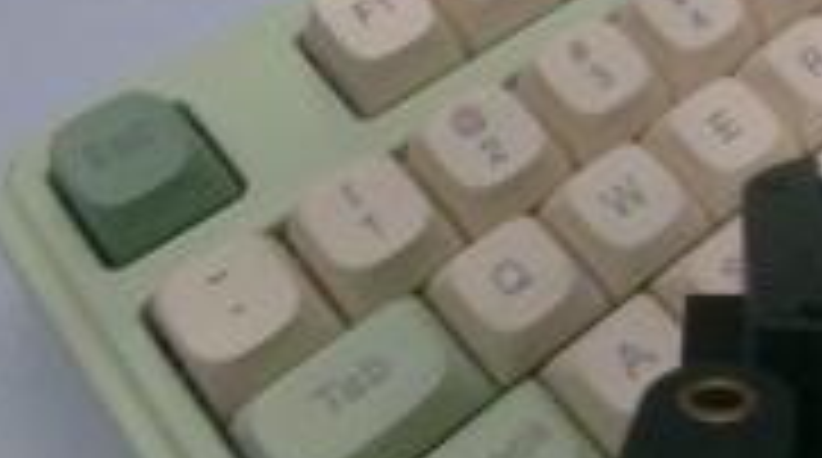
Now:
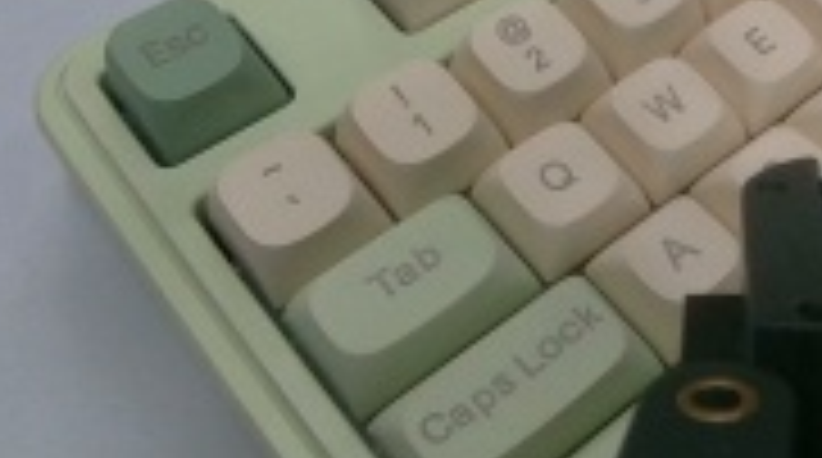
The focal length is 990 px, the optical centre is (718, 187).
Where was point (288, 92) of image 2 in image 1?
[240, 186]
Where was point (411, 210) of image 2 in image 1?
[363, 314]
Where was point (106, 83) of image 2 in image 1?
[54, 180]
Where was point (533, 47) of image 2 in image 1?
[489, 138]
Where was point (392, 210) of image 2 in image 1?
[345, 313]
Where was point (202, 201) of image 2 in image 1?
[147, 307]
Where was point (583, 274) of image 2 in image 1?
[538, 378]
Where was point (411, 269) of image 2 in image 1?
[358, 382]
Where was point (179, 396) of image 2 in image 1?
out of view
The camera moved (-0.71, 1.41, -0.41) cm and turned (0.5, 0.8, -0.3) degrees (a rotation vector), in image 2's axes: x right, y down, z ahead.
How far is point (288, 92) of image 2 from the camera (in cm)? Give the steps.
Match in image 1: (240, 186)
Lens distortion: small
Without the rotation = (240, 186) rotated by (-0.5, -0.8, 0.3) degrees = (223, 192)
Shift in y = 192 − 92 = 100 px
Pixels from centre = 192 − 187 = 5 px
Depth = (focal length × move down − pixels from centre × move ahead) ÷ shift = (990 × 1.41 − 5 × (-0.41)) ÷ 100 = (1395.9 − (-2.05)) ÷ 100 = 1397.95 ÷ 100 = 14.0 cm
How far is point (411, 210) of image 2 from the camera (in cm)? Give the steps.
Match in image 1: (363, 314)
Lens distortion: small
Without the rotation = (363, 314) rotated by (-0.5, -0.8, 0.3) degrees = (346, 322)
Shift in y = 322 − 210 = 112 px
Pixels from centre = 322 − 187 = 135 px
Depth = (focal length × move down − pixels from centre × move ahead) ÷ shift = (990 × 1.41 − 135 × (-0.41)) ÷ 112 = (1395.9 − (-55.35)) ÷ 112 = 1451.25 ÷ 112 = 13.0 cm
